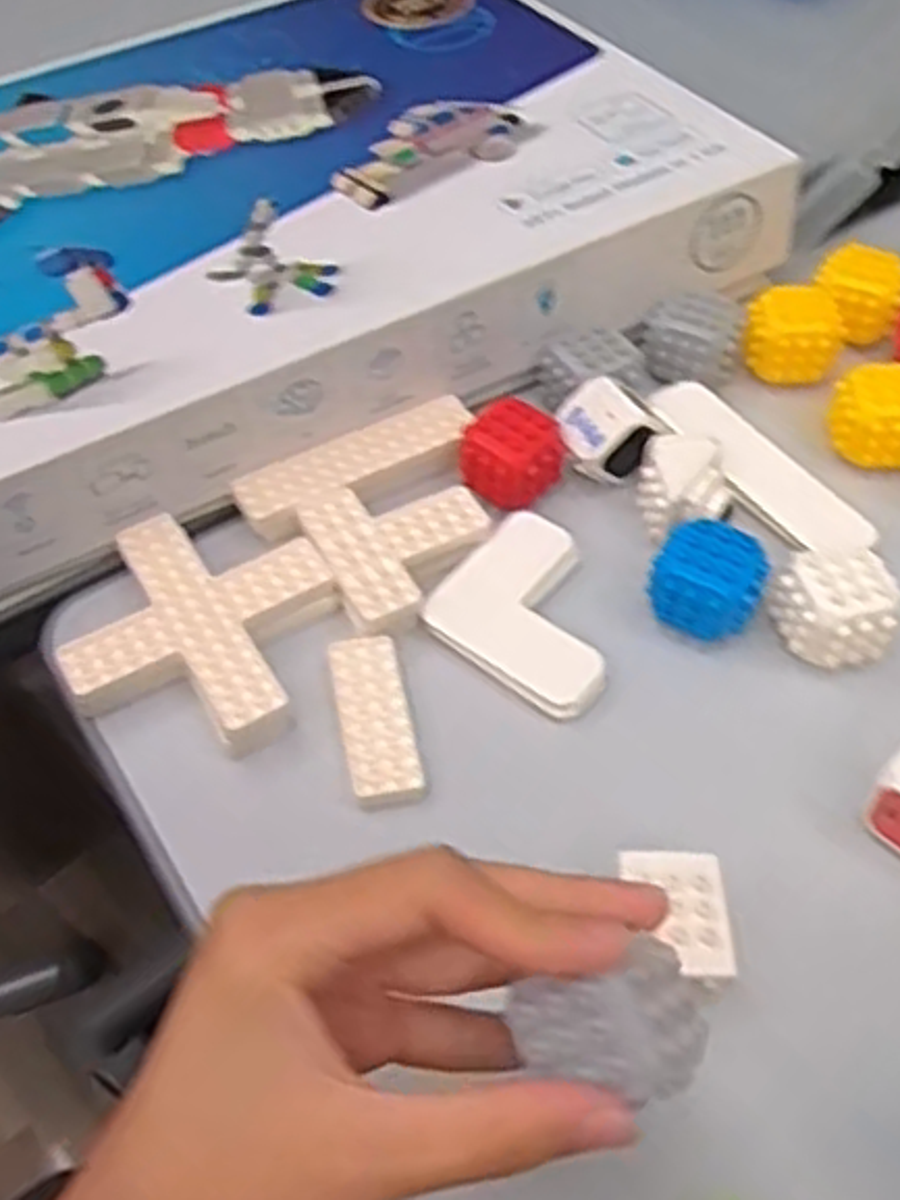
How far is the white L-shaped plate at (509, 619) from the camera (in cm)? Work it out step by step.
Opposite edges: (449, 572), (604, 688)
True size: about 7.1 cm
Apparent size = sqrt((604 - 449)^2 + (688 - 572)^2) = 194 px
Focal length: about 1190 px
Depth = focal length * true size / apparent size = 1190 * 7.1 / 194 = 43.6 cm
